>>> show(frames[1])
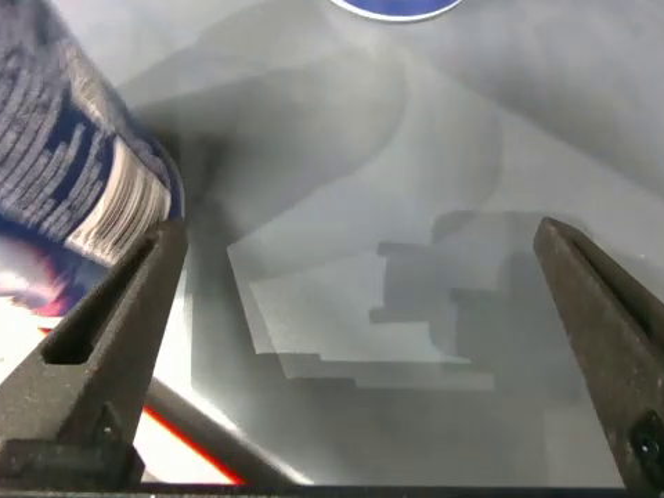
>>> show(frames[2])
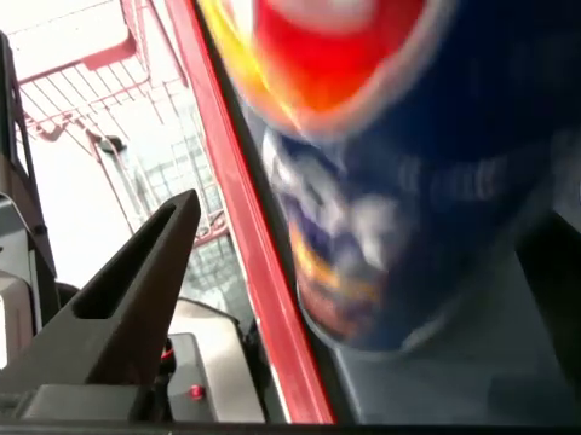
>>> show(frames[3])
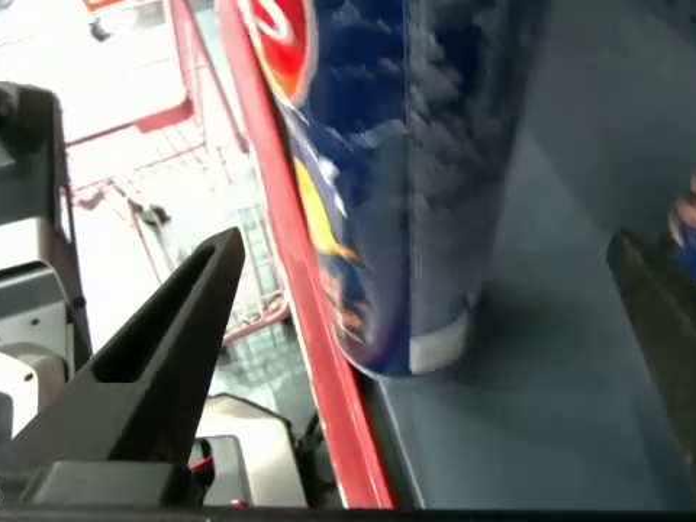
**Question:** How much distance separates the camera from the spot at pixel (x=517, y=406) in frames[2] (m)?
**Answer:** approximately 0.155 meters

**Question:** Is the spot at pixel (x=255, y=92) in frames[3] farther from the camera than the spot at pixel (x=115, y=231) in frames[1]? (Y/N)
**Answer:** Y

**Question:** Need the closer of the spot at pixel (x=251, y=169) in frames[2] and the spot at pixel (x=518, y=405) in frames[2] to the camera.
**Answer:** the spot at pixel (x=518, y=405) in frames[2]

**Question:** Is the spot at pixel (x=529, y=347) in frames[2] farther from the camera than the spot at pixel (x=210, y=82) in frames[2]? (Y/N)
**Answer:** N

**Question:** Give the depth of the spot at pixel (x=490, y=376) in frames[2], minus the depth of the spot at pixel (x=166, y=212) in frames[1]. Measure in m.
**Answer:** 0.026 meters

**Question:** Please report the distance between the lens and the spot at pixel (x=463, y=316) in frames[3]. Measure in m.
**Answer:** approximately 0.174 meters

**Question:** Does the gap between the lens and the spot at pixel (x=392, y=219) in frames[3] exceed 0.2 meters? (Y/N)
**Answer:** N

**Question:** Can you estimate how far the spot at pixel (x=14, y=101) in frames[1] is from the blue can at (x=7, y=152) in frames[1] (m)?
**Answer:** approximately 0.009 meters

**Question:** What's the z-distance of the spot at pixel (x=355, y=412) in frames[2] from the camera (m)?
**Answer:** approximately 0.164 meters

